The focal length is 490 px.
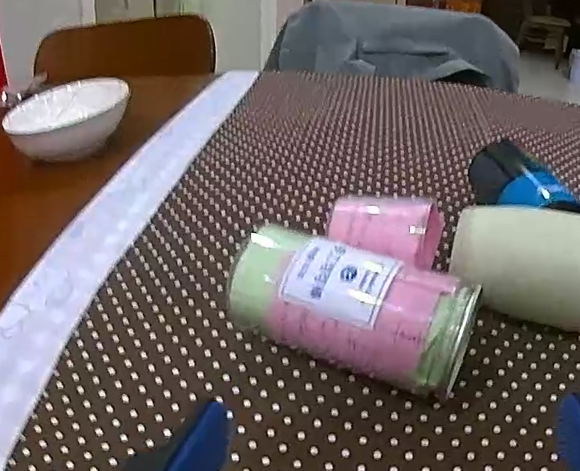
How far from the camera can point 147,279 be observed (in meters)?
0.354

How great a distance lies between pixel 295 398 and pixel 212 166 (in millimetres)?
294

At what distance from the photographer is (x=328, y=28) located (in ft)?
3.075

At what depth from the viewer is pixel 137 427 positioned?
250 millimetres

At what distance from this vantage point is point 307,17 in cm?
93.9

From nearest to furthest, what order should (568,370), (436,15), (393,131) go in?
(568,370) → (393,131) → (436,15)

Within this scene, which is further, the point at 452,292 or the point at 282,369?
the point at 282,369

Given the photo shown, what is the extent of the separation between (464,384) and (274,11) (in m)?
2.297

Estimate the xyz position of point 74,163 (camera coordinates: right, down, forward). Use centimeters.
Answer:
(-25.2, -8.5, 53.0)

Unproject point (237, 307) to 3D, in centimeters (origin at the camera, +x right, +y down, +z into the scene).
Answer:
(-3.0, 4.0, 27.6)

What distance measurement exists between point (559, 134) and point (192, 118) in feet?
1.571

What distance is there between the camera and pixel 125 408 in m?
0.261

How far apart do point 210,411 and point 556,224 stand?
0.817ft

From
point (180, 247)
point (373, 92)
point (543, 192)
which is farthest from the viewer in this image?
point (373, 92)

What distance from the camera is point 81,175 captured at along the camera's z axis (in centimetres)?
50.2

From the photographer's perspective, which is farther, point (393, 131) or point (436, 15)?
point (436, 15)

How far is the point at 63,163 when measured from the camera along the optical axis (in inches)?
21.02

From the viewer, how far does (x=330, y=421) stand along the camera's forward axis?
0.818 feet

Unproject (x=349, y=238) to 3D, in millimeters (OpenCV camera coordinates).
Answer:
(38, 2, 318)

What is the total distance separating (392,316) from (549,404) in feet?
0.378

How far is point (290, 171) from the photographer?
48.4 centimetres

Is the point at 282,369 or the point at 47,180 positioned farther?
the point at 47,180

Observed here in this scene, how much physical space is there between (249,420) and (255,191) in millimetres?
244
